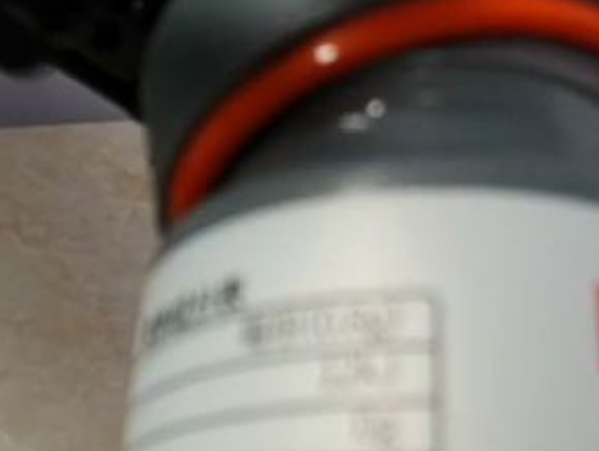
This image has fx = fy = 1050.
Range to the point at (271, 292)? 71mm
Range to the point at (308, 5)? 76mm
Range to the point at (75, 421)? 457mm
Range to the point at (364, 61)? 78mm
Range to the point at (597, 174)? 72mm
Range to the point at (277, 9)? 76mm
